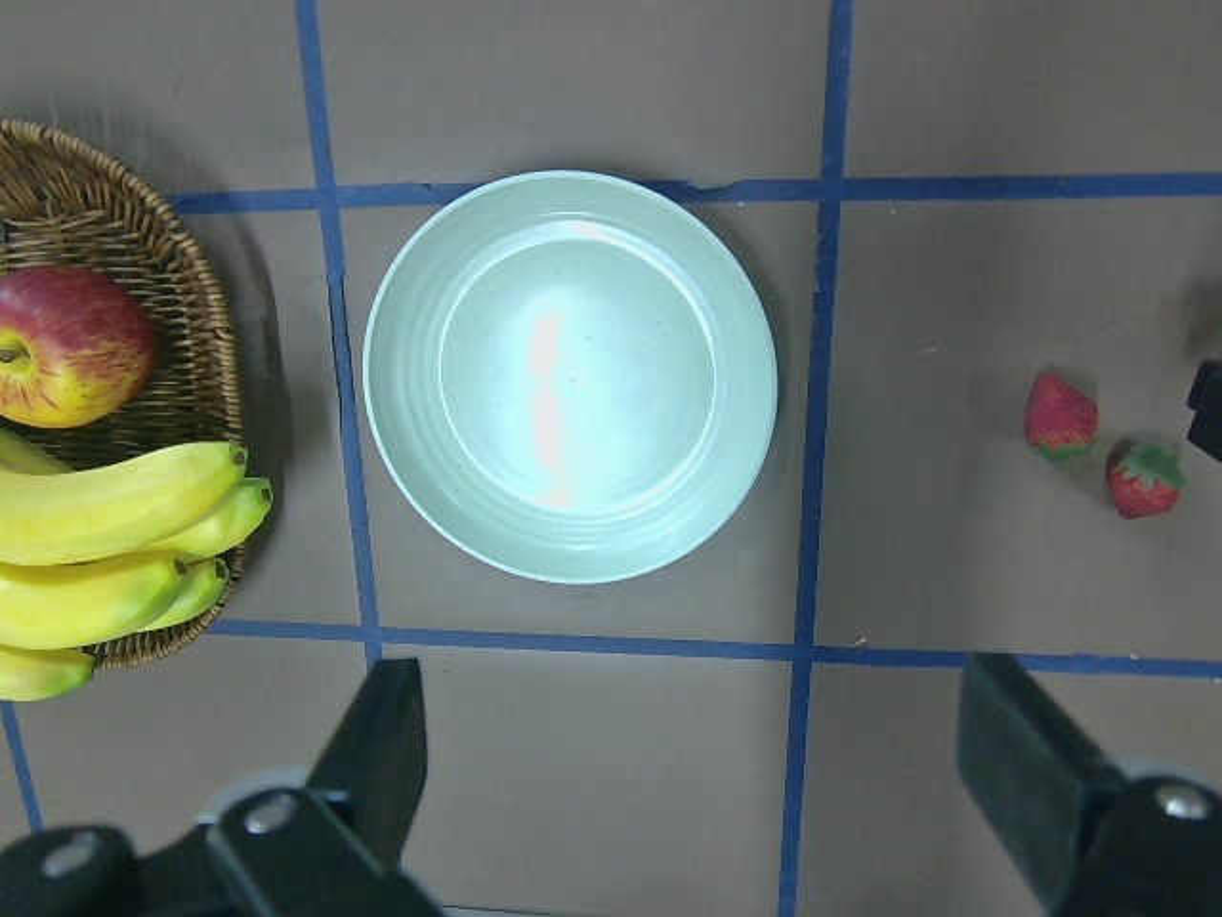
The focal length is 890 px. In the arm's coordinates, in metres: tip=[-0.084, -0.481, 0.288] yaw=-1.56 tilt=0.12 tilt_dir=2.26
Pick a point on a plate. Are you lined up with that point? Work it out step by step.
Plate: at (569, 362)
Going straight down, the gripper lands at: (718, 374)
Offset right in the picture ≈ -0.072 m
Offset up in the picture ≈ 0.006 m
Picture right, in the arm's axes = (cos(yaw), sin(yaw)) = (cos(-1.56), sin(-1.56)) = (0.011, -1.000)
Picture up, in the arm's axes = (-sin(yaw), cos(yaw)) = (1.000, 0.011)
Move = offset right × picture right + offset up × picture up = -0.072 × (0.011, -1.000) + 0.006 × (1.000, 0.011) = (0.005, 0.072) m
New position = tip + move = (-0.084, -0.481) + (0.005, 0.072) = (-0.079, -0.409) m
Length of the move = √(0.005² + 0.072²) = 0.072 m
Lined up (within 0.02 m)? 0.072 ≥ 0.02, so no
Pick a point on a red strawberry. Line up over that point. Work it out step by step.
Red strawberry: at (1062, 419)
Going straight down, the gripper lands at: (718, 374)
Offset right in the picture ≈ 0.153 m
Offset up in the picture ≈ -0.017 m
Picture right, in the arm's axes = (cos(yaw), sin(yaw)) = (cos(-1.56), sin(-1.56)) = (0.011, -1.000)
Picture up, in the arm's axes = (-sin(yaw), cos(yaw)) = (1.000, 0.011)
Move = offset right × picture right + offset up × picture up = 0.153 × (0.011, -1.000) + (-0.017) × (1.000, 0.011) = (-0.015, -0.153) m
New position = tip + move = (-0.084, -0.481) + (-0.015, -0.153) = (-0.099, -0.634) m
Length of the move = √((-0.015)² + (-0.153)²) = 0.154 m
Lined up already (within 0.02 m)? 0.154 ≥ 0.02, so no
